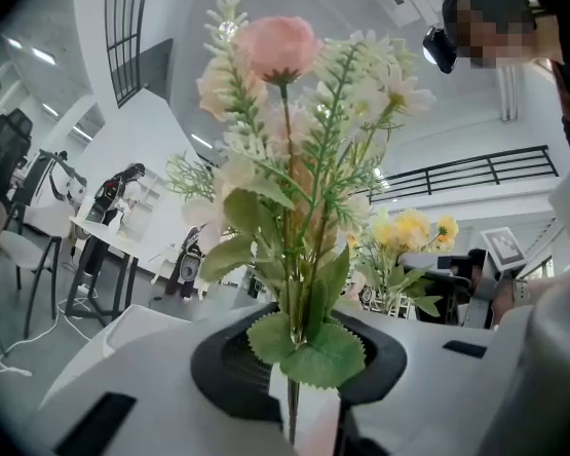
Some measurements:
Where along the depth axis is the spot at pixel 404,183, counting from the camera? [m] No need to be exact. Estimated at 2.6 m.
Could you estimate how far the spot at pixel 298,197 is from the camera? [m] No need to be exact. It's 0.1 m away.
Please tell me the depth of the spot at pixel 152,165 as seen from the camera. [m] No need to be exact. Maybe 2.3 m.
how far between the spot at pixel 160,195 and the spot at pixel 298,197
[m] No need to be exact. My estimate is 3.3 m.
How far is the spot at pixel 160,195 from me, looking through this camera? [m] No need to be exact. Its depth is about 2.4 m.
The spot at pixel 427,167 is how far from the camera? [m] No need to be exact. Around 2.3 m.
